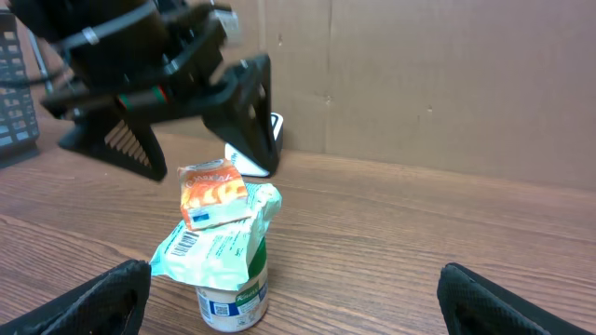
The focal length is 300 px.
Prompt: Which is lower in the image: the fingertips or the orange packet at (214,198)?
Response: the fingertips

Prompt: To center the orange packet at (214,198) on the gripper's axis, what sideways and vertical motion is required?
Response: 6.5 cm to the left / 5.2 cm down

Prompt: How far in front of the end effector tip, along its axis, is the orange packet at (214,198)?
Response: 13.6 cm

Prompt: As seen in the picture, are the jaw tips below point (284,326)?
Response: no

